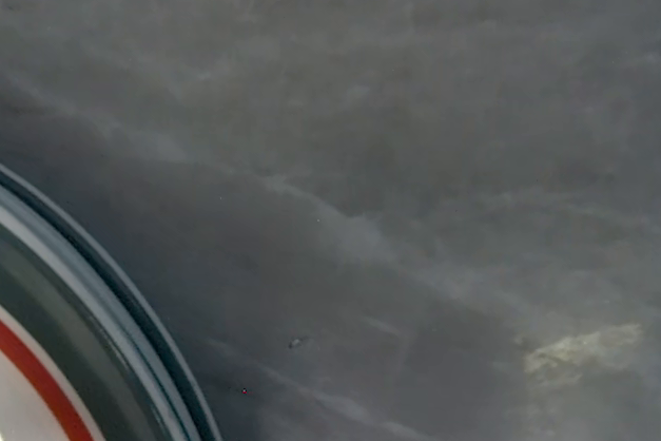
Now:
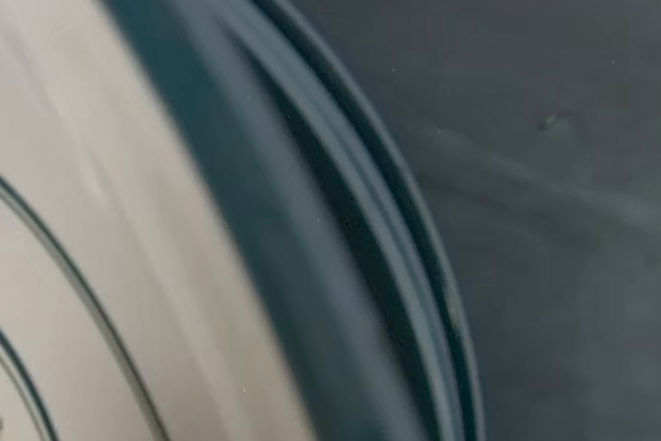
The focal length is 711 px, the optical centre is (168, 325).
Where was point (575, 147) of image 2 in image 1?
[313, 362]
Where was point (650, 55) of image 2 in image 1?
[356, 306]
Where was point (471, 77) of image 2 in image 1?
[243, 307]
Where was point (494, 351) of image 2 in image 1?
out of view
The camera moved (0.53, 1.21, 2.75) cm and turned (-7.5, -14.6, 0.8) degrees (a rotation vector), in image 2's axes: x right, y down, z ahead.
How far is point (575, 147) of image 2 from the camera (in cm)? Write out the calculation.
In image 1: (313, 362)
Lens distortion: small, but non-square pixels can throw off triangulation
Depth: about 9.9 cm
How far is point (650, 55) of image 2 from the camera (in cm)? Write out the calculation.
In image 1: (356, 306)
Lens distortion: small, but non-square pixels can throw off triangulation
Depth: about 9.3 cm
